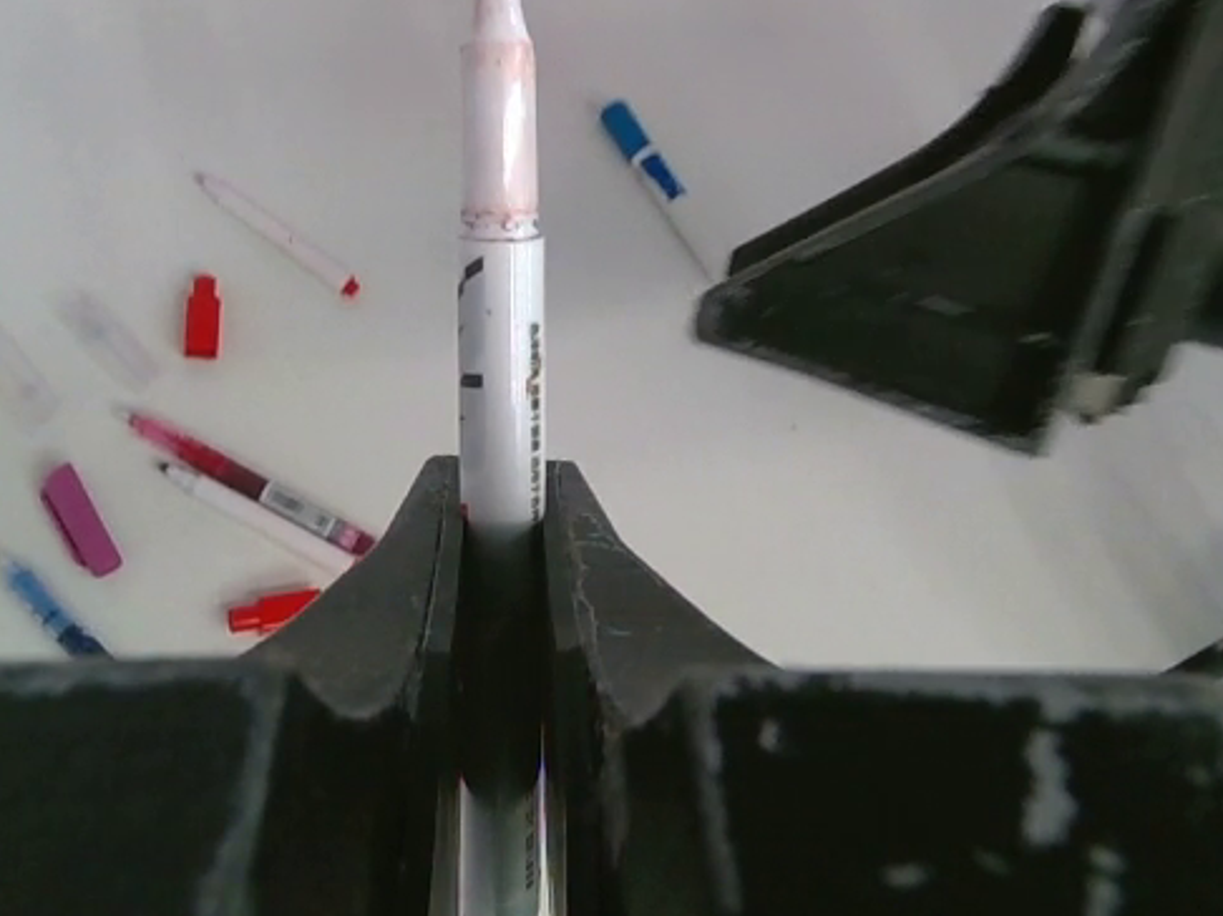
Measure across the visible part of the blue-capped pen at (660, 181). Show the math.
Real span ≈ 9.5 cm
Endpoints: (607, 104), (710, 253)
Apparent span = √((710 − 607)² + (253 − 104)²) = 181 px
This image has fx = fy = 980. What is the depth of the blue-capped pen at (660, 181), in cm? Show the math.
Depth = focal length × real span ÷ apparent span = 980 × 9.5 ÷ 181 = 51.4 cm
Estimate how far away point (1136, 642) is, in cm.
49.6
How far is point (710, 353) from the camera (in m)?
0.481
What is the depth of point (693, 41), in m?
0.573
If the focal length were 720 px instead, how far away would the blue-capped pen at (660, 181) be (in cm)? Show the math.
Depth = focal length × real span ÷ apparent span = 720 × 9.5 ÷ 181 = 37.8 cm
